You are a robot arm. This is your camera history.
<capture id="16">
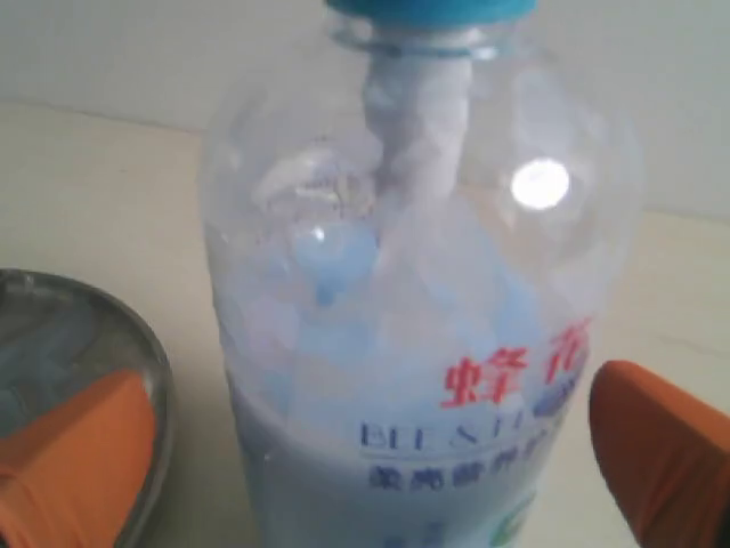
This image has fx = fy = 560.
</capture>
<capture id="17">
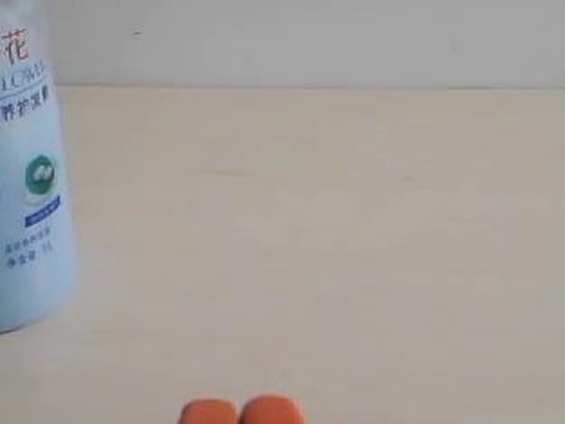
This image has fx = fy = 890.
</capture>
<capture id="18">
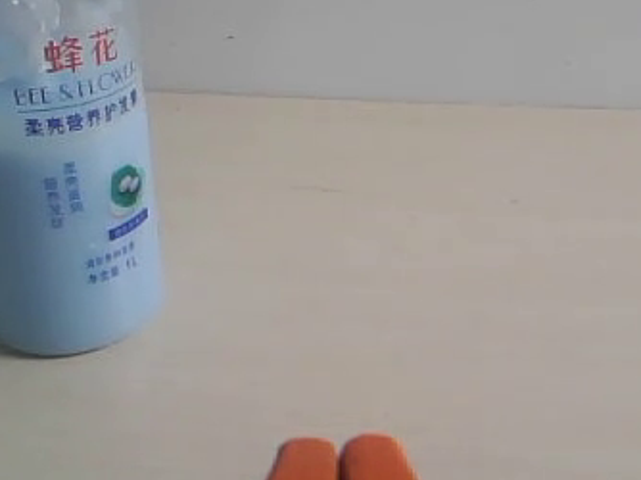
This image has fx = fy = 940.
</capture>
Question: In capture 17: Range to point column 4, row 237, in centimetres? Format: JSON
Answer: {"estimate_cm": 39.6}

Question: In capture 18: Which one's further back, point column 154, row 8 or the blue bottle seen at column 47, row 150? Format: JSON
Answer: {"estimate": "point column 154, row 8"}

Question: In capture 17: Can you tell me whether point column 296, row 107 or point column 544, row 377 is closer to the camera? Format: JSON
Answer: {"estimate": "point column 544, row 377"}

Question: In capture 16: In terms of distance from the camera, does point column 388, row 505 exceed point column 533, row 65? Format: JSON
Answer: {"estimate": false}

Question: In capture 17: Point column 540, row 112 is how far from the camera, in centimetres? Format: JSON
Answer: {"estimate_cm": 64.7}

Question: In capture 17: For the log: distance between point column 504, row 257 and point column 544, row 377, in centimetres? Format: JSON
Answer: {"estimate_cm": 9.7}

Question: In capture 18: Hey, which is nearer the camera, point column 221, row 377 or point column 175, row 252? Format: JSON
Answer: {"estimate": "point column 221, row 377"}

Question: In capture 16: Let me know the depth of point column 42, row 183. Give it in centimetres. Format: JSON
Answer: {"estimate_cm": 39.6}

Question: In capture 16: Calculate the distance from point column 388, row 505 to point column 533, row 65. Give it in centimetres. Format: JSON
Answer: {"estimate_cm": 30.7}

